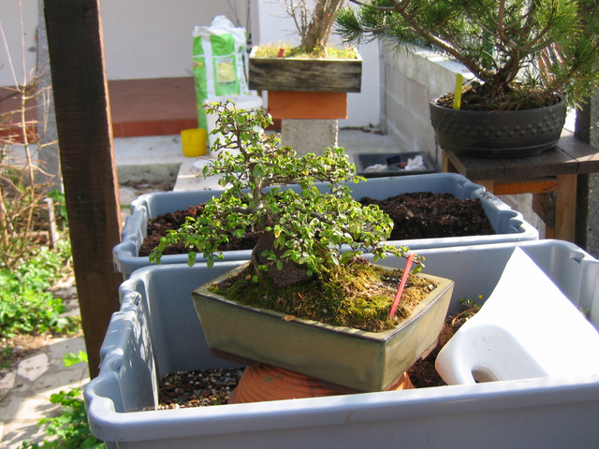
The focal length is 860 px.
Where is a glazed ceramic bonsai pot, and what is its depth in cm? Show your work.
Pixel: (321, 340)
Edge pixels: (203, 328), (435, 343)
Apparent size = √((435 - 203)² + (343 - 328)²) = 232 px
True size ≈ 27.4 cm
Depth = focal length × true size / apparent size = 860 × 27.4 / 232 = 101.6 cm
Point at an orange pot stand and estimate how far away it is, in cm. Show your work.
Pixel: (289, 385)
Edge pixels: (231, 393), (413, 385)
Apparent size = √((413 - 231)² + (393 - 385)²) = 182 px
True size ≈ 22.2 cm
Depth = focal length × true size / apparent size = 860 × 22.2 / 182 = 104.9 cm
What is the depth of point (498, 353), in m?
1.040
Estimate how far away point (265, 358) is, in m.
1.055
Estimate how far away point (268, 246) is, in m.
1.080
